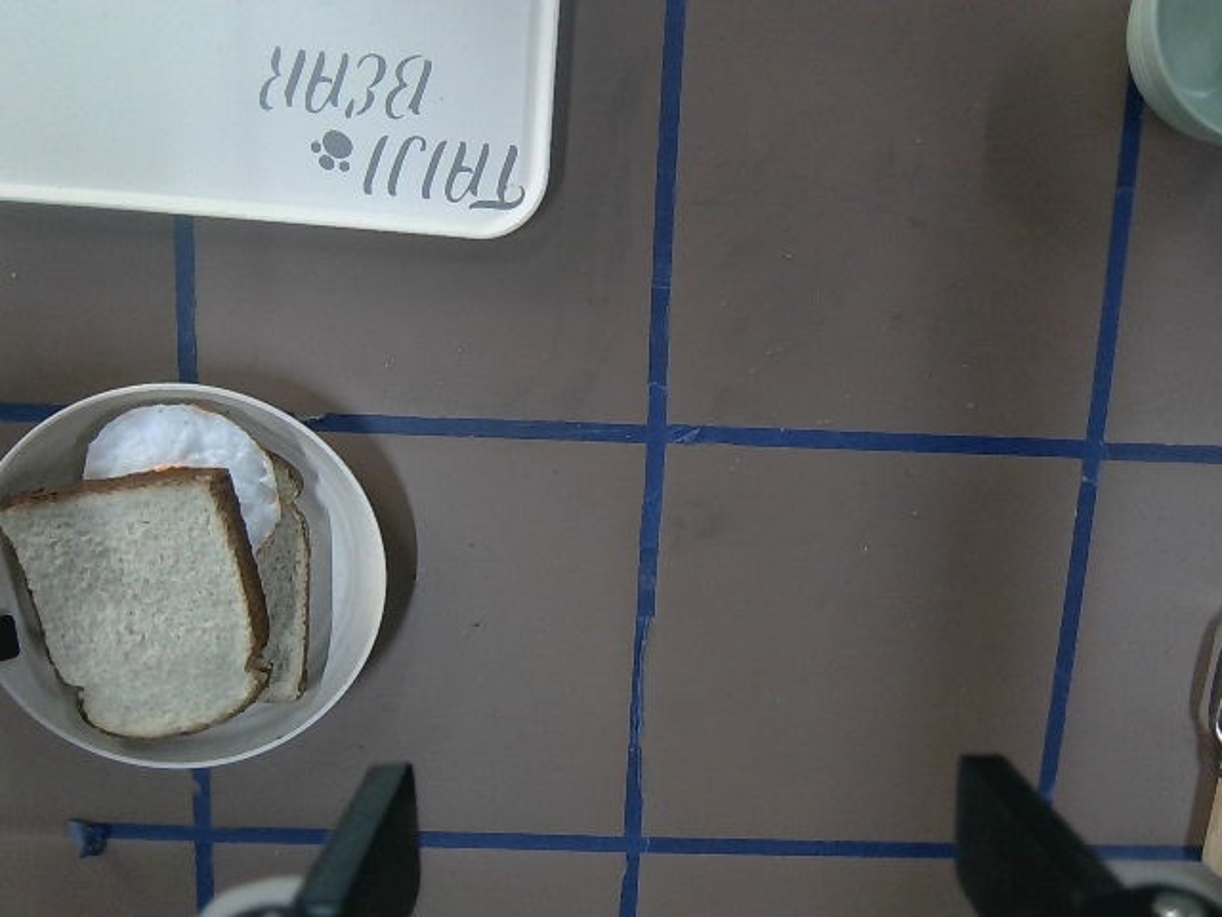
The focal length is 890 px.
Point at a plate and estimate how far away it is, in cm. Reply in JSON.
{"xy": [48, 457], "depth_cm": 45.3}
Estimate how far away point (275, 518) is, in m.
0.461
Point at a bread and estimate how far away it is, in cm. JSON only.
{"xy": [138, 562], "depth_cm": 43.0}
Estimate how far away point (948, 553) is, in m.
0.486
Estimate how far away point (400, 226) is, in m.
0.444
